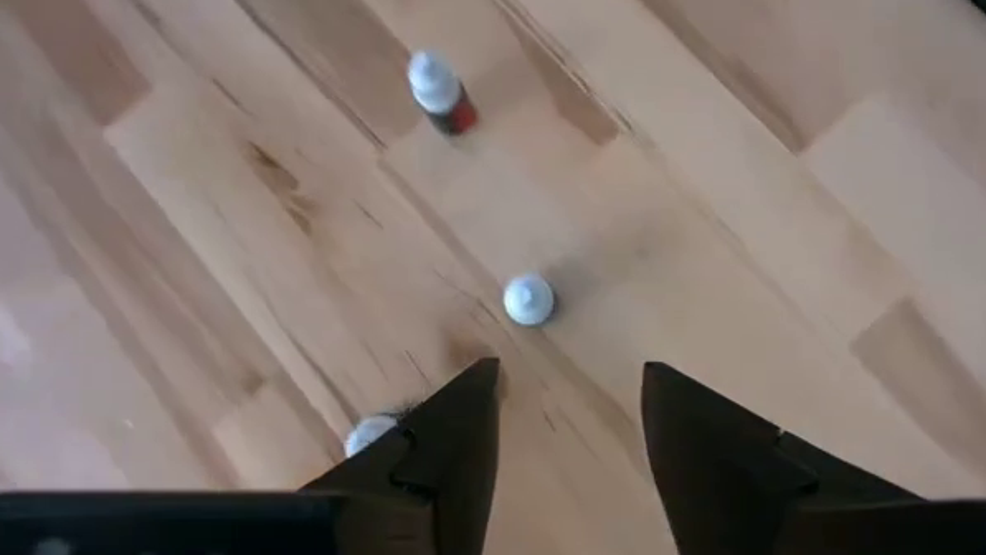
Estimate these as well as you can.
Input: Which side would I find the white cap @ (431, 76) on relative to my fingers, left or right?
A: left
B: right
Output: A
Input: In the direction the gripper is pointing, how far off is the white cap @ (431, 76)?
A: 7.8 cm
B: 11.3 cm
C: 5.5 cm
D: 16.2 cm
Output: B
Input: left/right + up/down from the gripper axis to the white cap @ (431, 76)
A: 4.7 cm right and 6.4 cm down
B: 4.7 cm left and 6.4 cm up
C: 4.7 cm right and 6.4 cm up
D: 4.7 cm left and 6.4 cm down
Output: B
